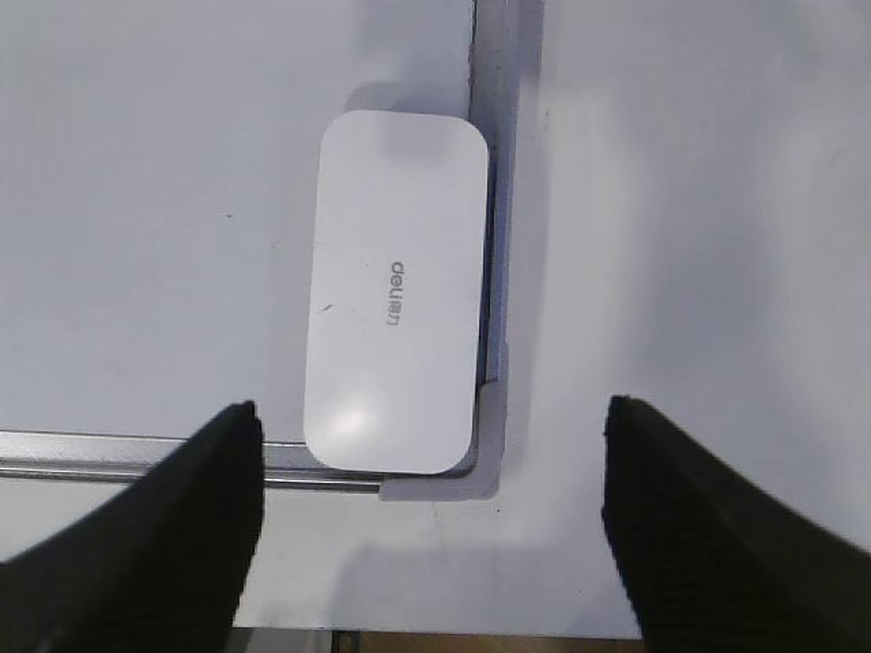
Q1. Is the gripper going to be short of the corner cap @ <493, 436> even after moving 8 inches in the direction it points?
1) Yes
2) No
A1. 2

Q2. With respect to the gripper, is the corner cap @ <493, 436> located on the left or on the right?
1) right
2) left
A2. 1

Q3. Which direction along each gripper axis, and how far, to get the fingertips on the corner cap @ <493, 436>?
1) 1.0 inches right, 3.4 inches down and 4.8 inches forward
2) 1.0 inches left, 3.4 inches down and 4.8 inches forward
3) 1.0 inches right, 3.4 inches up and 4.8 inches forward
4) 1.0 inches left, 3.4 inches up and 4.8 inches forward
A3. 1

